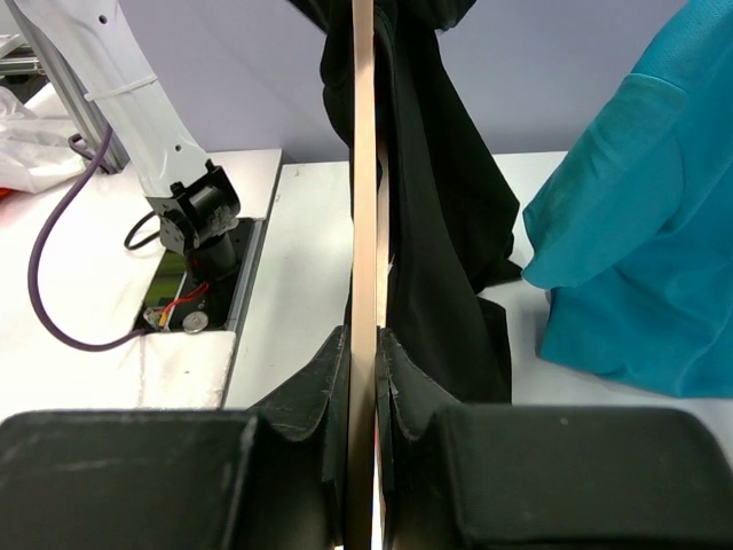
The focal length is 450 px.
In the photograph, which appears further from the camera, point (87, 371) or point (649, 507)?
point (87, 371)

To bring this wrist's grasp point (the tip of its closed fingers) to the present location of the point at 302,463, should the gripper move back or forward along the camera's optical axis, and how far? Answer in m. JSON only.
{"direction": "back", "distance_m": 0.098}

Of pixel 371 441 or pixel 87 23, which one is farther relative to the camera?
pixel 87 23

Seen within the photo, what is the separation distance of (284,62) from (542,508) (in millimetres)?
740

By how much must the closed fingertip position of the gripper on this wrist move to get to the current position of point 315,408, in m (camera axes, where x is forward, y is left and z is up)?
(-0.068, 0.009, -0.004)

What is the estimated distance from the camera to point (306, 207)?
0.674 m

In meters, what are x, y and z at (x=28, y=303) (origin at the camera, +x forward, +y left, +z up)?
(0.572, 0.429, -0.038)

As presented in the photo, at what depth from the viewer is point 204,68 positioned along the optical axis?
26.90 inches

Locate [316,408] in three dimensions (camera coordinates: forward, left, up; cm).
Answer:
(8.1, 0.8, -2.4)

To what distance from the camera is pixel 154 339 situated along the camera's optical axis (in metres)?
0.517

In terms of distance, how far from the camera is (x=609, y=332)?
44.8cm

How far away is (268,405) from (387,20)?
0.167m

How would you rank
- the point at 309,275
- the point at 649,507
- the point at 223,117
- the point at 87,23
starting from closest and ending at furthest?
the point at 649,507
the point at 87,23
the point at 309,275
the point at 223,117

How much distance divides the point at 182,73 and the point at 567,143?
25.17 inches

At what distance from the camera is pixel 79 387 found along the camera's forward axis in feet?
1.569

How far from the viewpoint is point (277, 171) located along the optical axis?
2.428ft

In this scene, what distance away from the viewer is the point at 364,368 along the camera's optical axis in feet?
0.378

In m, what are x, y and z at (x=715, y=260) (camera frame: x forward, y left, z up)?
(0.438, -0.346, 0.012)

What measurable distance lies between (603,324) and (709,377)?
0.351 feet

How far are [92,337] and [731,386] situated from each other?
0.679 m

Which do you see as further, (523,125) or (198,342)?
(523,125)

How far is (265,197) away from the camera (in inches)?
27.15

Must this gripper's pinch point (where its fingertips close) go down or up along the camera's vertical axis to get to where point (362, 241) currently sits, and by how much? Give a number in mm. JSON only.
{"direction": "up", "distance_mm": 30}

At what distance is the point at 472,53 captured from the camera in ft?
2.185

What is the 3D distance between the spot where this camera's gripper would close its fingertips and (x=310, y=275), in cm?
43.3

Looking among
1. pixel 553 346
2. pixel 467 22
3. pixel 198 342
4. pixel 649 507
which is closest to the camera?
pixel 649 507

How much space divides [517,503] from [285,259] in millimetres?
583
